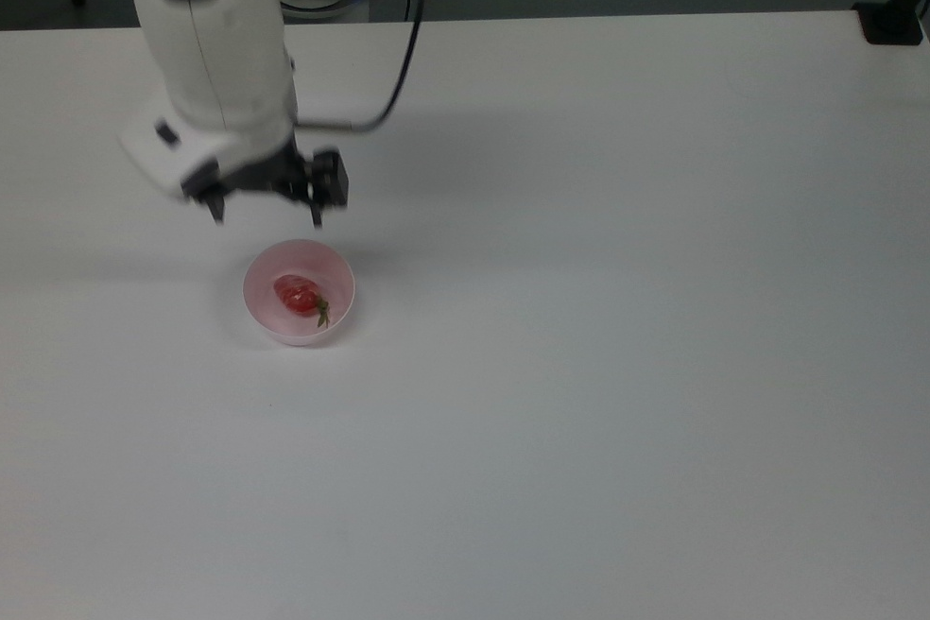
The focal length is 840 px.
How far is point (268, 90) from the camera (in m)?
0.56
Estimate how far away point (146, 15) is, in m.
0.48
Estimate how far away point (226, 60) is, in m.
0.51
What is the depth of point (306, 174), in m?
0.72
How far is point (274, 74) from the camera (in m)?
0.55
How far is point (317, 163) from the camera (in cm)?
68.6
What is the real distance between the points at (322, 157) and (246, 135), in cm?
11.5
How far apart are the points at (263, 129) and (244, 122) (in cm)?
2.0
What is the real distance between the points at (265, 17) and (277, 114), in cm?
9.2
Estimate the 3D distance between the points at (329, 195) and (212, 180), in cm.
10.2
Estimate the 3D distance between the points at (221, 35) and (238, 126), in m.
0.09
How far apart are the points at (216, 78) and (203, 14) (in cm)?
5.3
